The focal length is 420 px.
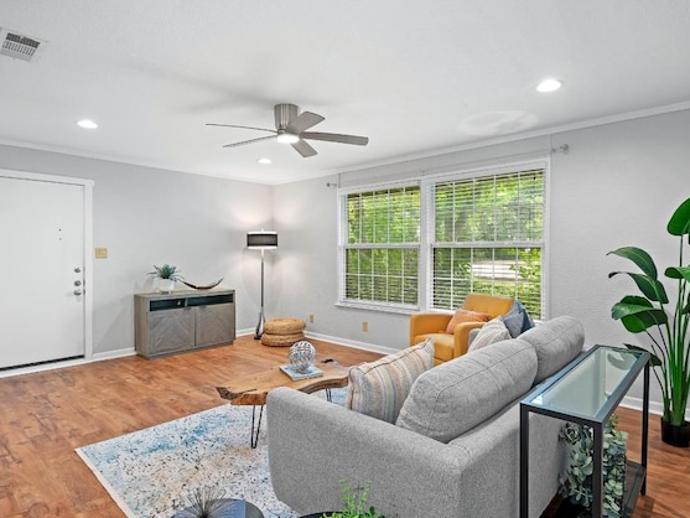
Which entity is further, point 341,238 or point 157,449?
point 341,238

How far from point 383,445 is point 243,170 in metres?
5.21

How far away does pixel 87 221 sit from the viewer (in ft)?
16.8

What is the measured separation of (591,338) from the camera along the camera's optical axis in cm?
366

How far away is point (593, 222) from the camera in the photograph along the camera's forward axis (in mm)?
3652

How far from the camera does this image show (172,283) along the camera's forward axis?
5.63 meters

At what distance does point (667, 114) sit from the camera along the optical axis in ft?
10.7

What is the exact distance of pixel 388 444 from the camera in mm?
1434

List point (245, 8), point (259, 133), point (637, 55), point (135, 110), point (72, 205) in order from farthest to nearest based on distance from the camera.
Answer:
point (72, 205) > point (259, 133) > point (135, 110) > point (637, 55) > point (245, 8)

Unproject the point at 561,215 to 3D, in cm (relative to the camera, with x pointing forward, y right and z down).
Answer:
(385, 204, -41)

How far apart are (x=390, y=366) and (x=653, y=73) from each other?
2.66 m

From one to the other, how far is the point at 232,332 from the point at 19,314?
2.40m

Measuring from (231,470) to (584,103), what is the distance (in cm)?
366

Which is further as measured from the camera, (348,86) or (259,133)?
(259,133)

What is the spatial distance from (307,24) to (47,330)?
4.64m

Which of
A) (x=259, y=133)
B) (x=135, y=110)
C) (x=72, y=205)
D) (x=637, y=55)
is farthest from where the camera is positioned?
(x=72, y=205)

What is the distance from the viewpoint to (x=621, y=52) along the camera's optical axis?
2415 mm

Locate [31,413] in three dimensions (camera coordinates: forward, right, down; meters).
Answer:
(3.51, -2.56, 1.26)

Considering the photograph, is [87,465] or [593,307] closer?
[87,465]

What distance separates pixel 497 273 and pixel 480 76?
87.5 inches

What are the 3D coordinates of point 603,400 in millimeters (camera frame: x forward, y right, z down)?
(1454, 923, 505)

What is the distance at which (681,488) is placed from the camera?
7.41 feet

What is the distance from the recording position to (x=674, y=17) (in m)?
2.05
